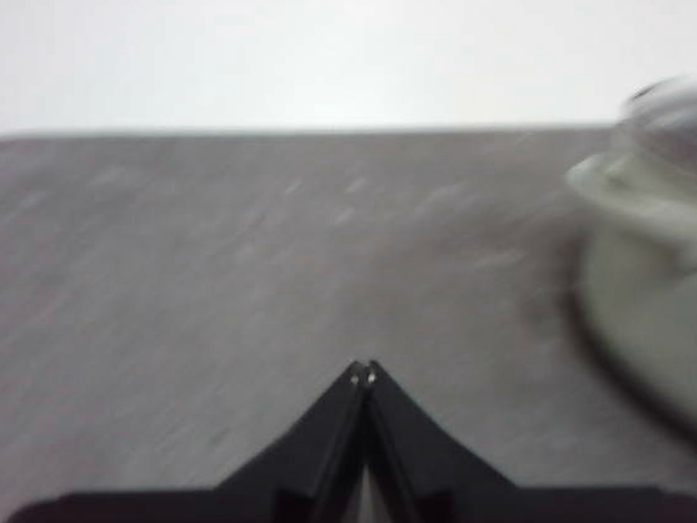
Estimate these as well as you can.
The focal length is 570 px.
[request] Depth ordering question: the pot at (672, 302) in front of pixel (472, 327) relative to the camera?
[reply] Yes.
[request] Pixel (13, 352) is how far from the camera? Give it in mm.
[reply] 341 millimeters, roughly.
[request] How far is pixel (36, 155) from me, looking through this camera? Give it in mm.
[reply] Depth: 651 millimeters.
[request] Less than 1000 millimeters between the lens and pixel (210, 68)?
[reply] Yes.
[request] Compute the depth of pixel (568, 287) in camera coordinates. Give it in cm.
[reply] 40.3 centimeters from the camera.
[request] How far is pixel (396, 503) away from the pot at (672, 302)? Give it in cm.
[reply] Roughly 21.6 centimeters.
